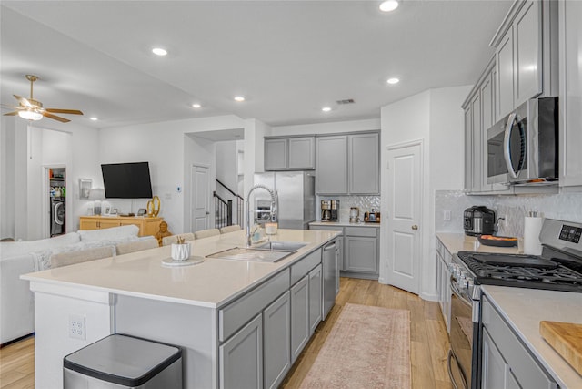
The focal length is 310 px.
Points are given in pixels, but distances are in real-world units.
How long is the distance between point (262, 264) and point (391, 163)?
3.22 metres

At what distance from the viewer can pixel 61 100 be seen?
512 centimetres

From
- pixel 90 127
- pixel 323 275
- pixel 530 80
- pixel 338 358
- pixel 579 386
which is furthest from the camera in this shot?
pixel 90 127

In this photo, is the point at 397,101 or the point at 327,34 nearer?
the point at 327,34

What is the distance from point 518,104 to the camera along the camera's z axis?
1783 mm

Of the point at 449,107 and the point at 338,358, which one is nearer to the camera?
the point at 338,358

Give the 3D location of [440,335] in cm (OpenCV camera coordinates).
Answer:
(144, 136, 297)

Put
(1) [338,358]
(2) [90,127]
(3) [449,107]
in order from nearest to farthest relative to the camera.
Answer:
(1) [338,358] → (3) [449,107] → (2) [90,127]

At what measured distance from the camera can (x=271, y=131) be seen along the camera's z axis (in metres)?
6.12

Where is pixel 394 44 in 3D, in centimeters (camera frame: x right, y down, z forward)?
(93, -135, 277)

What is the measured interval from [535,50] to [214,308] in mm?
1988

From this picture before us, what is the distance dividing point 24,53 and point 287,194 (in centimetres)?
377

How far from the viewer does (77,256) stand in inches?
85.3

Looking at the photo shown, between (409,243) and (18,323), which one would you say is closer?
(18,323)

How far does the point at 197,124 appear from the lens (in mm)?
6297

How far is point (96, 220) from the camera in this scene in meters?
6.46

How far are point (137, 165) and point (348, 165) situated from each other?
4438mm

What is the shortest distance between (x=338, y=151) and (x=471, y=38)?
2.92 m

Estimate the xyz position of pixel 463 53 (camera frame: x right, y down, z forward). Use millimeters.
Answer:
(1647, -1347, 2941)

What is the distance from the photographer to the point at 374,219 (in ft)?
17.7

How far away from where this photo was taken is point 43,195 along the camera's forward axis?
738 cm

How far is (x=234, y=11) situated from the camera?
2.28 m

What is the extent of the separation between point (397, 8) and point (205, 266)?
7.40 feet
